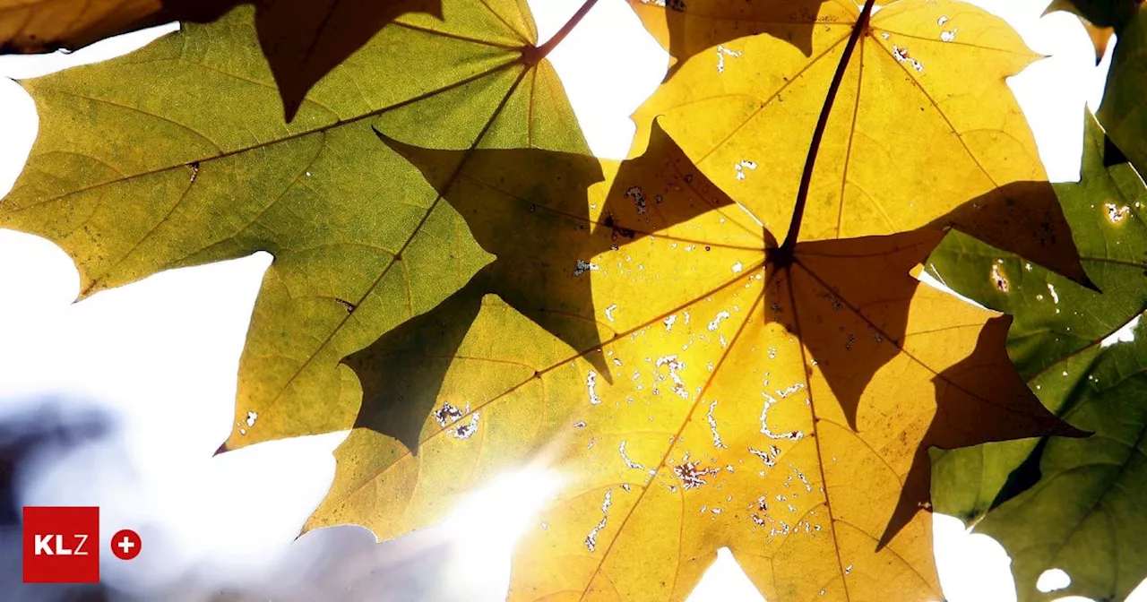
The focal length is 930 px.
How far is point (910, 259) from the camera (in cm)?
16.4
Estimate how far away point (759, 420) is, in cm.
18.6
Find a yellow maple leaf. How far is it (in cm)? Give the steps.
Location: (679, 385)
Opposite edges: (352, 356), (1075, 431)
Size in the image = √((1075 − 352)² + (431 − 356)²) = 727 px
Real size ≈ 14.0 cm
Distance = focal length × real size / size in the image = 930 × 14.0 / 727 = 17.9 cm
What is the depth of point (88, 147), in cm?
17.1
